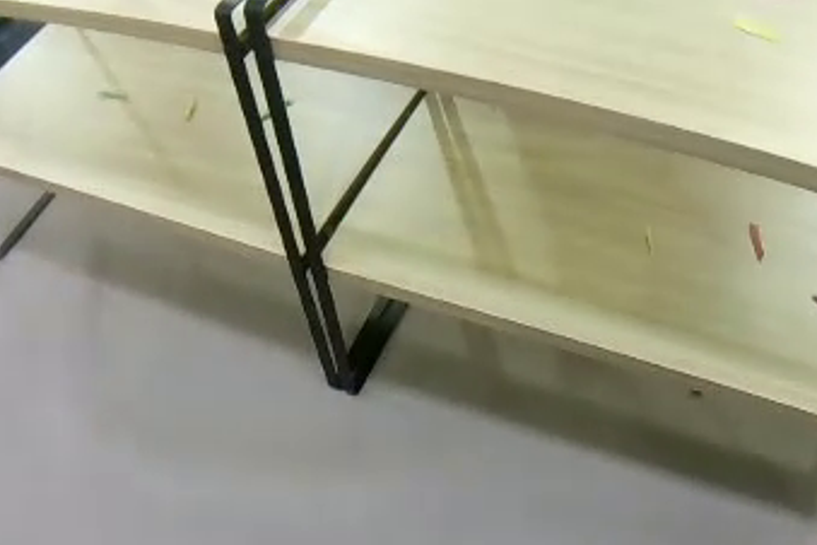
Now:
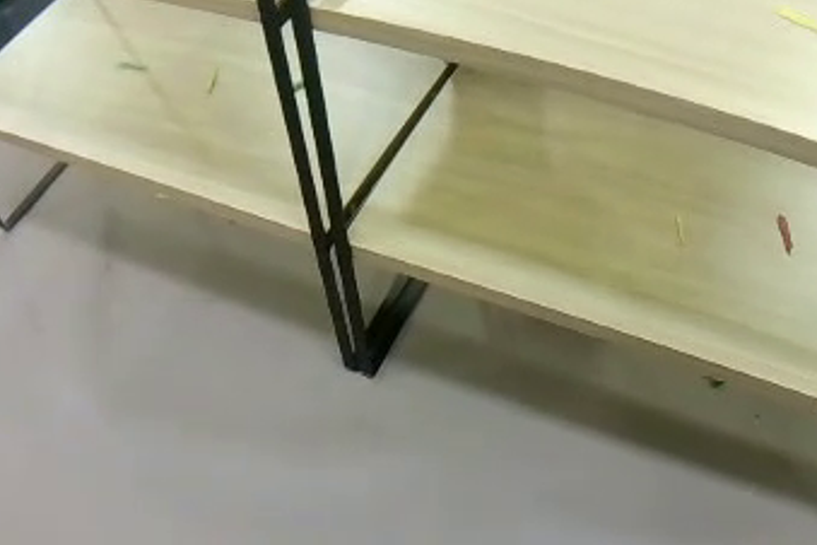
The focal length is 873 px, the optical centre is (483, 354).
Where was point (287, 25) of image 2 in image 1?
[250, 55]
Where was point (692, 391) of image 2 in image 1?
[674, 403]
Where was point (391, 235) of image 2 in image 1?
[367, 256]
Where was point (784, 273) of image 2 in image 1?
[756, 282]
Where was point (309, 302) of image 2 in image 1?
[293, 323]
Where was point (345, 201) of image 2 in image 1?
[319, 224]
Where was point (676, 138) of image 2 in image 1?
[648, 150]
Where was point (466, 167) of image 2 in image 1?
[439, 186]
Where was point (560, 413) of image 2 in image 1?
[542, 426]
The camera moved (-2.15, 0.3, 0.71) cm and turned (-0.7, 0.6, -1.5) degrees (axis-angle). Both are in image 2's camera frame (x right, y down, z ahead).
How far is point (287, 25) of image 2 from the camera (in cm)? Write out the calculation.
Same point in image 1: (250, 55)
Lens distortion: too large to triangulate
Depth by eye ≈ 41.3 cm
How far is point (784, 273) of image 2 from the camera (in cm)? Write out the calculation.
Same point in image 1: (756, 282)
Lens distortion: too large to triangulate
Depth by eye ≈ 53.0 cm
